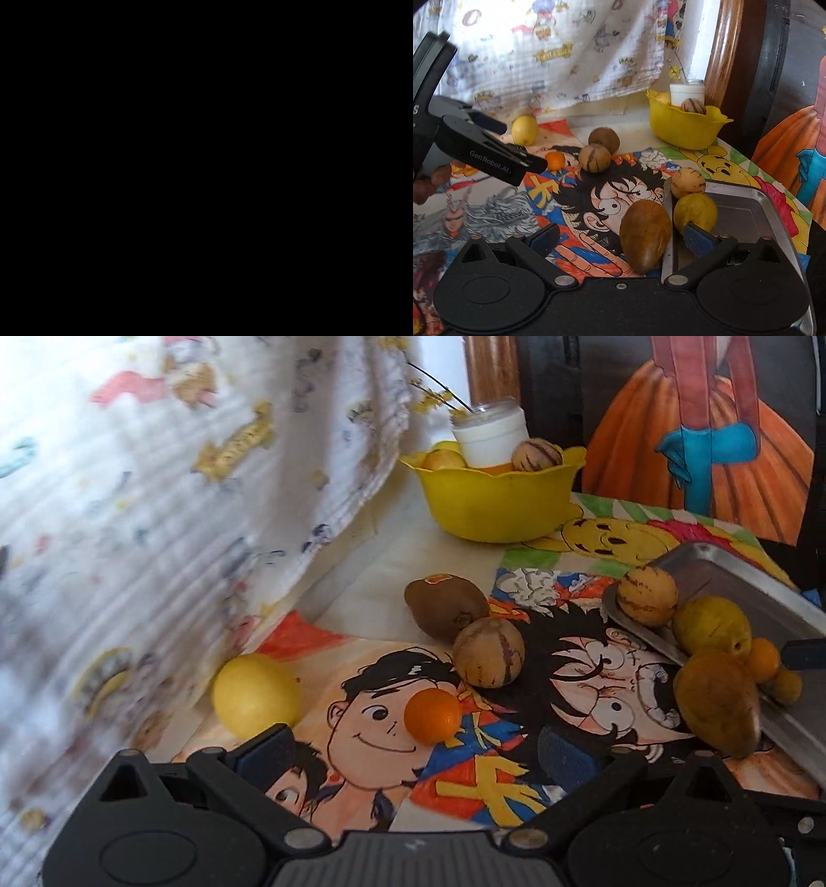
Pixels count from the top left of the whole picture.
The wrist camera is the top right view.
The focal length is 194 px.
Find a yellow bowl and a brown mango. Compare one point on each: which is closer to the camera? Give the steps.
Yellow bowl: at (684, 129), depth ≈ 37.7 cm
Brown mango: at (645, 235), depth ≈ 17.0 cm
Compare the depths: 17.0 < 37.7
Answer: brown mango
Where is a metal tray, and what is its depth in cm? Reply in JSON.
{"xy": [746, 207], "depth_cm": 27.1}
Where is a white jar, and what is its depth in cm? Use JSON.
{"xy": [687, 93], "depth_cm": 36.8}
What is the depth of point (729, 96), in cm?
48.1
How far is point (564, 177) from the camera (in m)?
0.28
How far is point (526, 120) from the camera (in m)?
0.32
